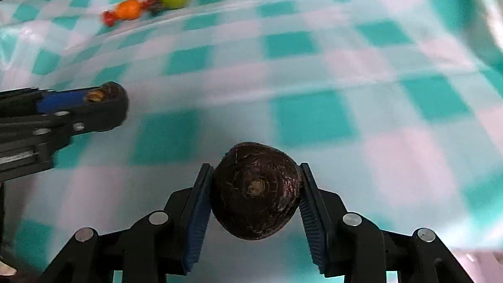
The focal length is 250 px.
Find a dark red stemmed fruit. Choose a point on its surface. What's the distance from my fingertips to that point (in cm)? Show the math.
Where the fingertips would meet: at (255, 179), depth ~ 12.9 cm
Dark red stemmed fruit: at (256, 182), depth ~ 9.9 cm
Forward = object depth - fingertip depth = 9.9 - 12.9 = -3.0 cm
Right of the fingertips ~ 0.0 cm
Down from the fingertips ~ -0.7 cm
Distance = sqrt(forward**2 + right**2 + down**2) = sqrt((-3.0)**2 + 0.0**2 + (-0.7)**2) = 3.1 cm
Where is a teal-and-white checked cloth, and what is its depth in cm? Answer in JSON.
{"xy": [351, 44], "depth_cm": 24.7}
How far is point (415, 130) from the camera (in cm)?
15.6
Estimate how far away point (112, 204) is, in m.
0.151
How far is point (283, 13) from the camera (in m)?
0.331
